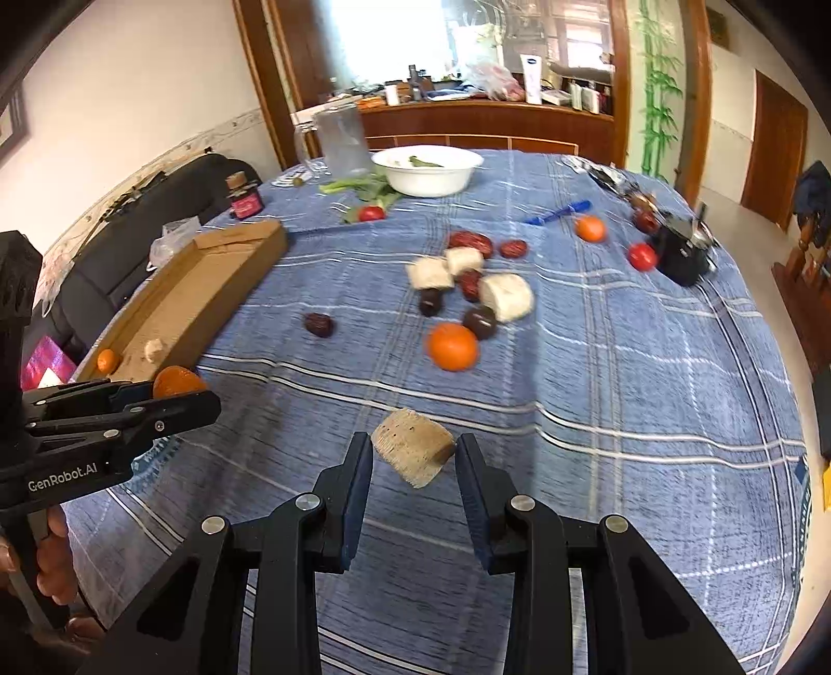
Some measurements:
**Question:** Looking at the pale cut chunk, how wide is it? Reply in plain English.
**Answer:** Best guess: 3.0 centimeters.

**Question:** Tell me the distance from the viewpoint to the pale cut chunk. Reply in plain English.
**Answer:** About 11.4 centimeters from the camera.

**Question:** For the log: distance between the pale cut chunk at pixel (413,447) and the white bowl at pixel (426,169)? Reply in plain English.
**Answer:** Roughly 35.2 centimeters in a straight line.

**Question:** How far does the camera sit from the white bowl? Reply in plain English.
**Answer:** About 34.4 centimeters from the camera.

